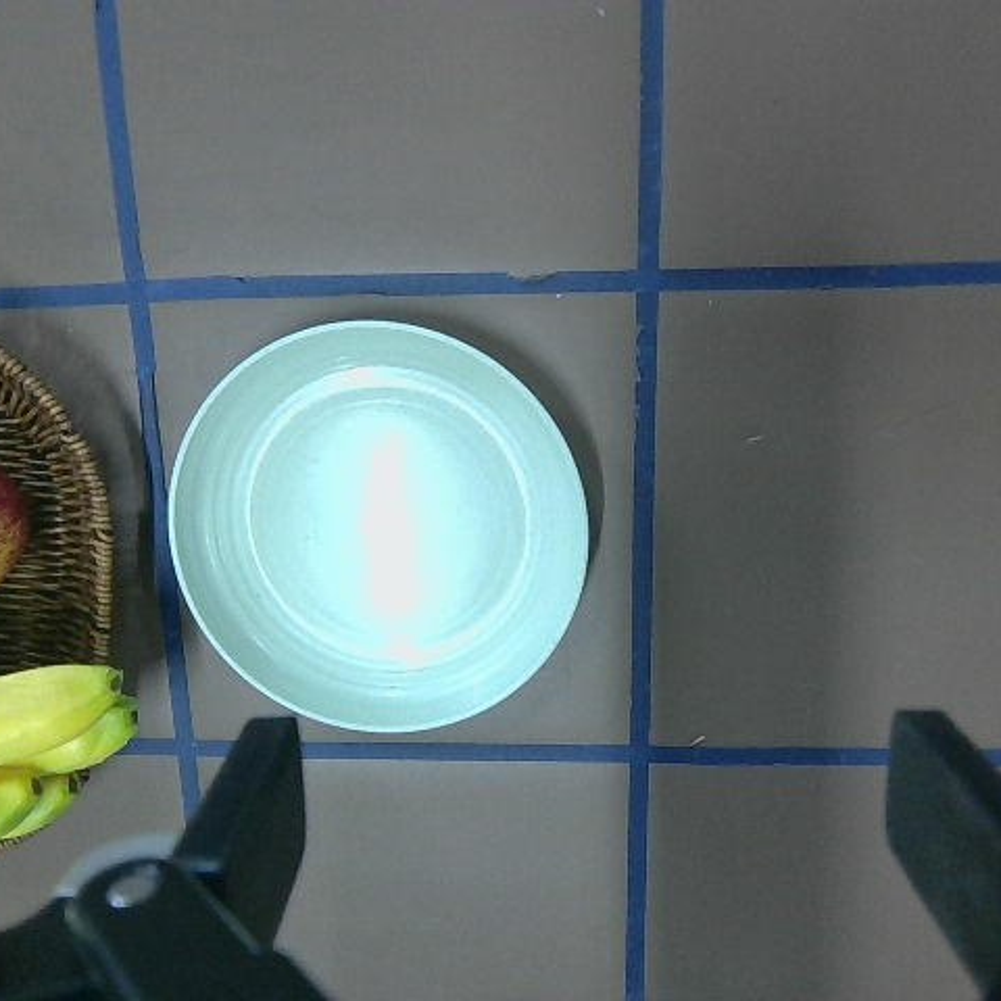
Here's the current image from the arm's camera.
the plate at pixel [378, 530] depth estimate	18.5 inches
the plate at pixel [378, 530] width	7.7 inches
